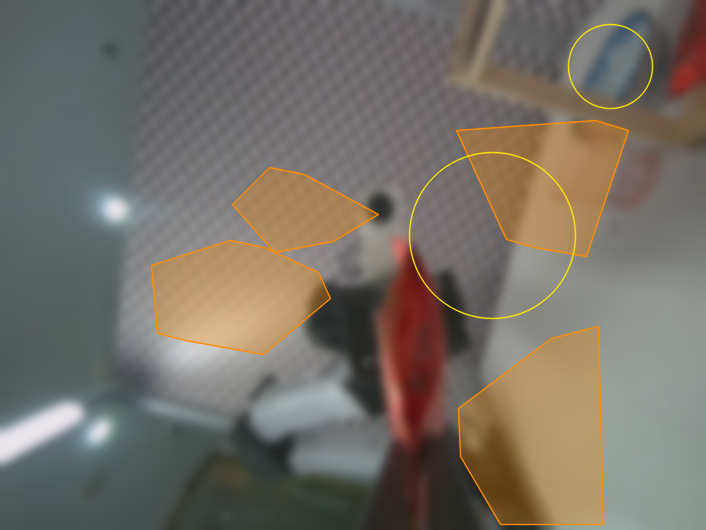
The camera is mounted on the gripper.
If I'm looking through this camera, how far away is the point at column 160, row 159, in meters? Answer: 0.769
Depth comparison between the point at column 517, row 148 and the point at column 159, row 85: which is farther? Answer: point at column 159, row 85
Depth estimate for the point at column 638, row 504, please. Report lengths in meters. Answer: 0.191
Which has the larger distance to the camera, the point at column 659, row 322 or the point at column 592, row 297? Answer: point at column 592, row 297
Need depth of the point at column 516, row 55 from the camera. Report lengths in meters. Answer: 0.601
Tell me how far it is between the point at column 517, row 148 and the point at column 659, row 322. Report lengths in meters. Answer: 0.509
